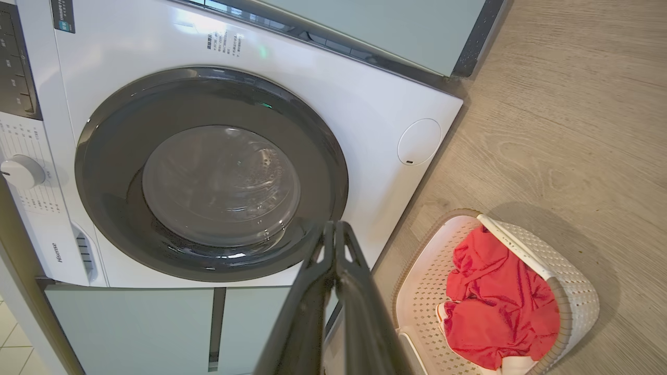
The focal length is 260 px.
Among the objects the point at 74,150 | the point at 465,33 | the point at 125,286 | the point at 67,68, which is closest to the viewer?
the point at 67,68

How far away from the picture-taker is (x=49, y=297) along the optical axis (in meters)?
0.566

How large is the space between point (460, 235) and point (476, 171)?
18.1cm

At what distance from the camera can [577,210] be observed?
1.243 feet

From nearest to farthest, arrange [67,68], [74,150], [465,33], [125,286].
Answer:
[67,68] → [74,150] → [465,33] → [125,286]

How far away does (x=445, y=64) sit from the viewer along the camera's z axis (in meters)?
0.528

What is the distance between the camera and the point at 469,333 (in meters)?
0.437

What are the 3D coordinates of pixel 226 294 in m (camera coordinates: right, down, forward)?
(-0.288, 0.298, 0.702)

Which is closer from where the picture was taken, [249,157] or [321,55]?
[321,55]

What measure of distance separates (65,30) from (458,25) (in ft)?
2.142

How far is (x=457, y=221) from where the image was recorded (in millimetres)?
422

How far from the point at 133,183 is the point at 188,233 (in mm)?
155

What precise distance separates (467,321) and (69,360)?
1.068 metres

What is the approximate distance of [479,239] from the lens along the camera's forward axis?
41.9 cm

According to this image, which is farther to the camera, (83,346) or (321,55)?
(83,346)

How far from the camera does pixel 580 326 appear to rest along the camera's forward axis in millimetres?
280

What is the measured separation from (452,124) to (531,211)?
0.279 meters

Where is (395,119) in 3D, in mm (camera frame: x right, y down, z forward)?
(135, -142, 544)

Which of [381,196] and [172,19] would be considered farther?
[381,196]

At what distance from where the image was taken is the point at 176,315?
0.698 m

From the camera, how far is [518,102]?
0.488 m

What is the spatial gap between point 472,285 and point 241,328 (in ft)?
2.315

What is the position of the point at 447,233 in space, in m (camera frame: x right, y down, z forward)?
(0.204, 0.083, 0.451)
